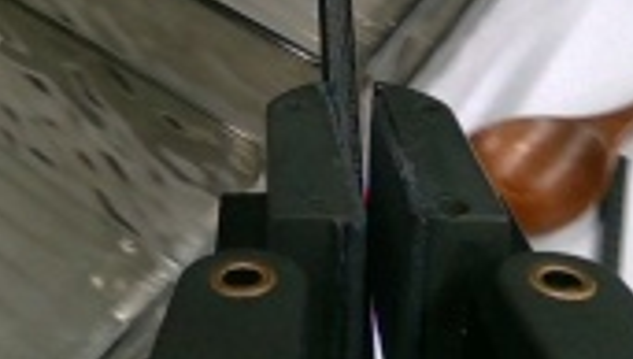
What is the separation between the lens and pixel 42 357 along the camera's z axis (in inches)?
8.58

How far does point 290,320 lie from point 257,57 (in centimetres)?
13.9

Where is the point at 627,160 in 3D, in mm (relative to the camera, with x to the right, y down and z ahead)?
(106, -7, 279)

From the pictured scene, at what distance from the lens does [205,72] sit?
0.708 feet

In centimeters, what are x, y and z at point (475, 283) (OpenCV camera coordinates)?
(1.5, 1.0, 7.7)

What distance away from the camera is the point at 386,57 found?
0.674 ft

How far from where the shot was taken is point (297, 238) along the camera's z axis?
7.7 cm

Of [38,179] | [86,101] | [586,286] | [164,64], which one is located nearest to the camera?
[586,286]

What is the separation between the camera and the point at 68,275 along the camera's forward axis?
0.231 meters

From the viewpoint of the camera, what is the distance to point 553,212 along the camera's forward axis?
252mm

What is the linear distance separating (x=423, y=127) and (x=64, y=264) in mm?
168

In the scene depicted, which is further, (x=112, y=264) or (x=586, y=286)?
(x=112, y=264)

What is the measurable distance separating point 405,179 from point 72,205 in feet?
0.596

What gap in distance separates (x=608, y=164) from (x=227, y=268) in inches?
8.61

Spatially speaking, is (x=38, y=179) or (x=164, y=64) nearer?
(x=164, y=64)

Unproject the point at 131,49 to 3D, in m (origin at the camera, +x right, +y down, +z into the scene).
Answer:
(-0.054, -0.038, 0.230)

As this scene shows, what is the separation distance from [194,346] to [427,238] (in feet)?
0.082

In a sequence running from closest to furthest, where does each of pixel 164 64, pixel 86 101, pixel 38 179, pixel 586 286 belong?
1. pixel 586 286
2. pixel 86 101
3. pixel 164 64
4. pixel 38 179

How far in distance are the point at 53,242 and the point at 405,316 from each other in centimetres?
17.9

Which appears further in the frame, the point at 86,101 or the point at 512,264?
the point at 86,101

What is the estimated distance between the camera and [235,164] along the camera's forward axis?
0.180 m

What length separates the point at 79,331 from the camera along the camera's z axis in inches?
8.78

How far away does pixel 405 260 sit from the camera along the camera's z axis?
3.13 inches
